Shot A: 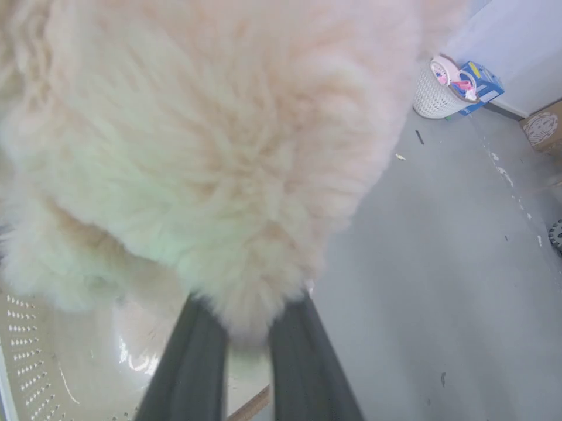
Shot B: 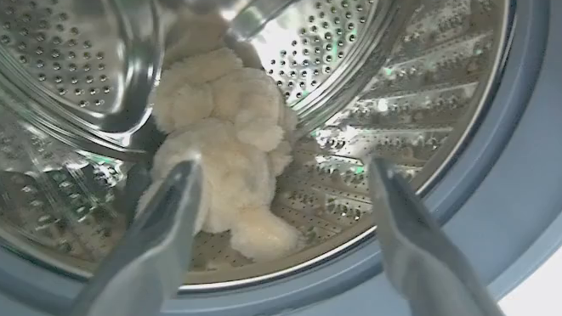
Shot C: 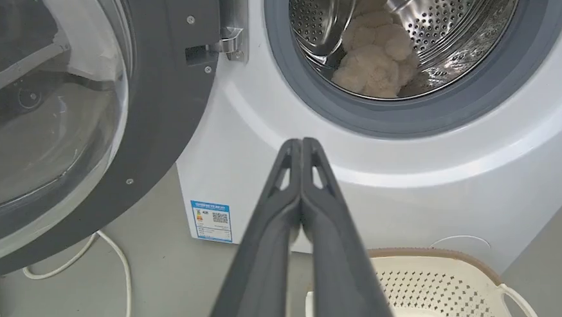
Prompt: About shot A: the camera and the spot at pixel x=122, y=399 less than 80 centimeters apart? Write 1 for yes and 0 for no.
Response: 1

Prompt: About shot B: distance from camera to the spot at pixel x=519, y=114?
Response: The spot at pixel x=519, y=114 sits about 24.1 centimeters away.

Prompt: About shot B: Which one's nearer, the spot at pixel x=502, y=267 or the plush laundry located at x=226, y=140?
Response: the spot at pixel x=502, y=267

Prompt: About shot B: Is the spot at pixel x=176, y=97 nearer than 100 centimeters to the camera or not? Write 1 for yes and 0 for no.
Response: 1

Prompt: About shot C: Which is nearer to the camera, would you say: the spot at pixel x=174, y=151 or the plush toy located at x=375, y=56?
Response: The spot at pixel x=174, y=151 is nearer.

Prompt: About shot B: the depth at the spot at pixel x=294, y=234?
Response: Around 45.9 centimeters.

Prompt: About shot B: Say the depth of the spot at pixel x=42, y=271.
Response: I'd say 23.7 centimeters.

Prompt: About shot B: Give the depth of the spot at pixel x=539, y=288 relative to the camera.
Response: The depth is 27.2 centimeters.

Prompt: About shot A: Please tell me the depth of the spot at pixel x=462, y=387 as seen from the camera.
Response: About 69.8 centimeters from the camera.

